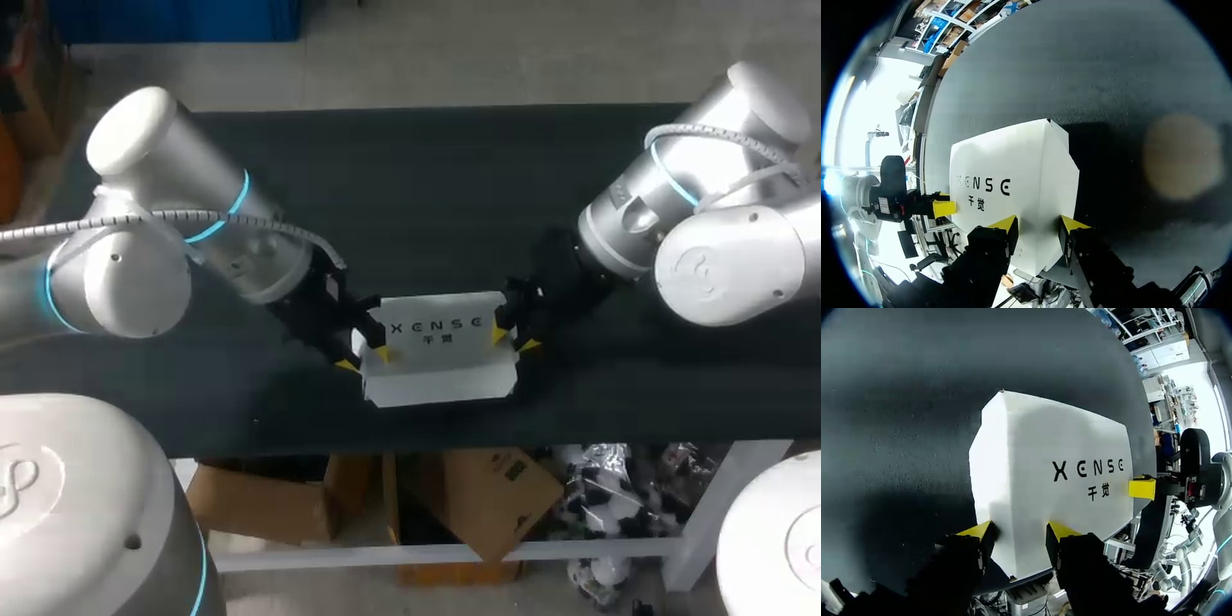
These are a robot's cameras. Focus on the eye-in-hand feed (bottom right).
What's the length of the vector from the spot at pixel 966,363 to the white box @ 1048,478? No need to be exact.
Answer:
14cm
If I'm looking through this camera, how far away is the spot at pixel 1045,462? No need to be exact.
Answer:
11cm
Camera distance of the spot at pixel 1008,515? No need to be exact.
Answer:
9cm
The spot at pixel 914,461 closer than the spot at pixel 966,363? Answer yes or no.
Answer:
Yes
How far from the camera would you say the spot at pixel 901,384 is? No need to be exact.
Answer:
9cm
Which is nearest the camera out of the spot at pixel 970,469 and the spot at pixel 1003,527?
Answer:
The spot at pixel 1003,527
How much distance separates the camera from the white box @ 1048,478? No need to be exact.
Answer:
11cm
